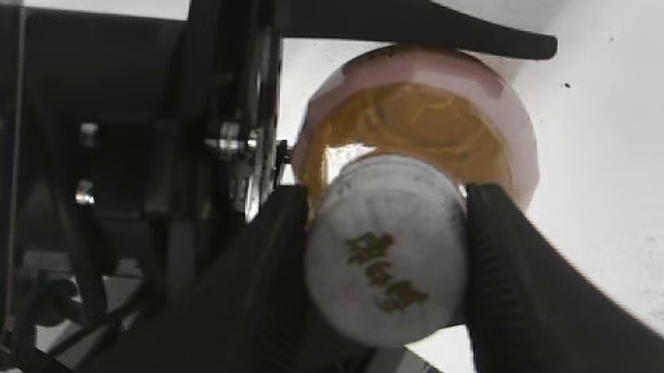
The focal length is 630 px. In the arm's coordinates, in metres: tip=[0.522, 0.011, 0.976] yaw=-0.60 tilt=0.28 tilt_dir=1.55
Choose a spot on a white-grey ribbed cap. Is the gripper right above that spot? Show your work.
White-grey ribbed cap: pixel (387, 260)
Where the gripper would land: (390, 233)
Gap right in the image ≈ 0.001 m
Gap up in the image ≈ 0.002 m
Image right, in the arm's axes = (cos(yaw), sin(yaw)) = (cos(-0.60), sin(-0.60)) = (0.825, -0.565)
Image up, in the arm's axes = (-sin(yaw), cos(yaw)) = (0.565, 0.825)
Move = gap right · image right + gap up · image up = 0.001 · (0.825, -0.565) + 0.002 · (0.565, 0.825) = (0.002, 0.001) m
Goal = tip + move = (0.522, 0.011) + (0.002, 0.001) = (0.524, 0.012) m
Length of the move = √(0.002² + 0.001²) = 0.002 m
Lined up (within 0.02 m)? 0.002 < 0.02, so yes
